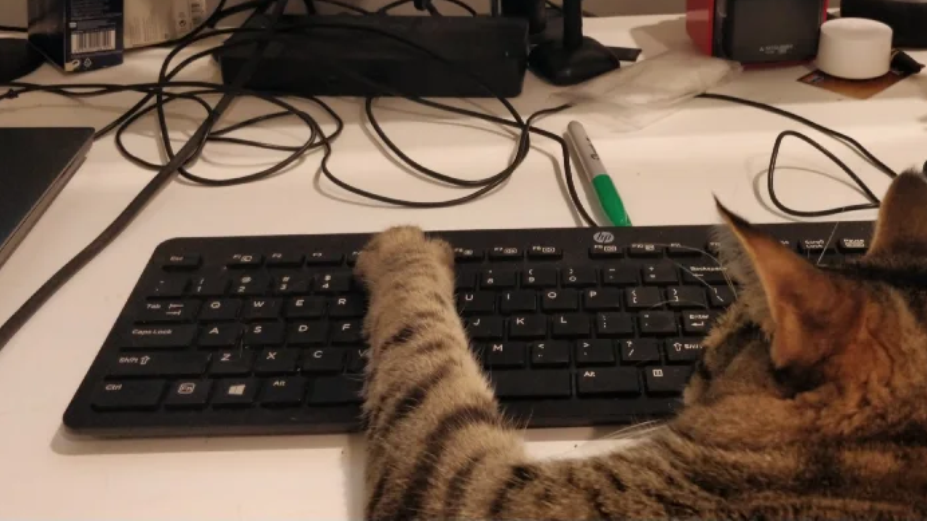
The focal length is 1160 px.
**What's the camera's distance to the green marker at (598, 176) in centimeters?**
Close to 59 cm.

**What is the depth value of the black box with label at (75, 11) in centimeters?**
The depth is 72 cm.

**Would you mind estimating how wide the green marker at (598, 176) is in centimeters?**
1 cm, roughly.

